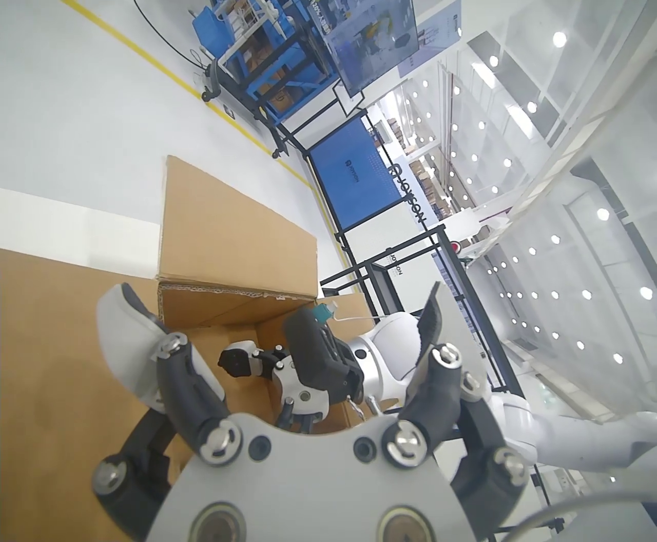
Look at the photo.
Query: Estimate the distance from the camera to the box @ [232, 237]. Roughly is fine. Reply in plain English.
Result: I'd estimate 11 in.
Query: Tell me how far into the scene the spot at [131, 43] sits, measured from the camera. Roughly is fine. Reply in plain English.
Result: Roughly 58 in.
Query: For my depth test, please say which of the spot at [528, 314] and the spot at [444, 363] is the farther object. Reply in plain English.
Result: Farther: the spot at [528, 314]
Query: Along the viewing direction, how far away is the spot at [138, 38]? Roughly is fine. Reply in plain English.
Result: Its depth is about 61 in.
